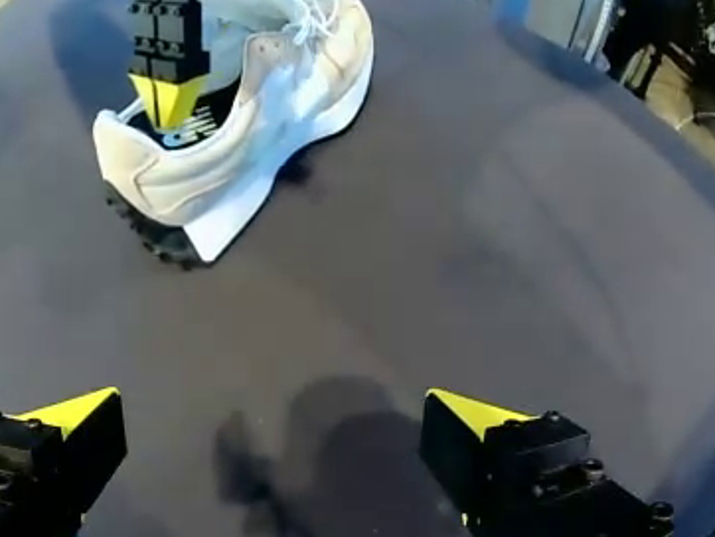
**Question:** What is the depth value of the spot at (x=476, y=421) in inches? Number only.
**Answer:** 3.5

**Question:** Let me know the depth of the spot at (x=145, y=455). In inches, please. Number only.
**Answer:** 9.1

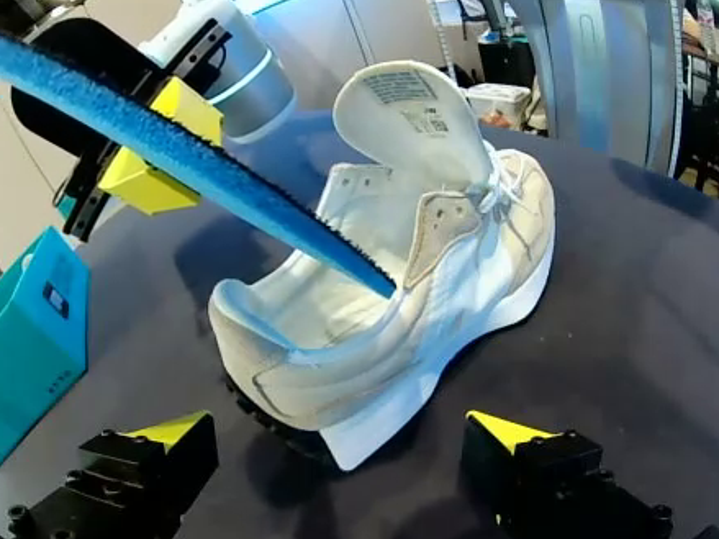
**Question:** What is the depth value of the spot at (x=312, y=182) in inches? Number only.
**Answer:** 19.0

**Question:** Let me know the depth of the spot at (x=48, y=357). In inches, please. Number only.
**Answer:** 11.3

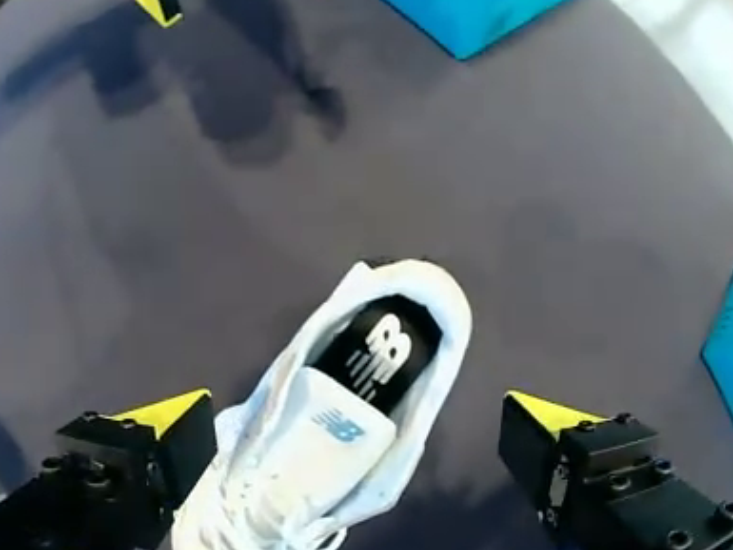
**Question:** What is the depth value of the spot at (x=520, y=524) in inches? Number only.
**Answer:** 11.1

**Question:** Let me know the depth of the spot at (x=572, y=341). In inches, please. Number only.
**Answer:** 12.3

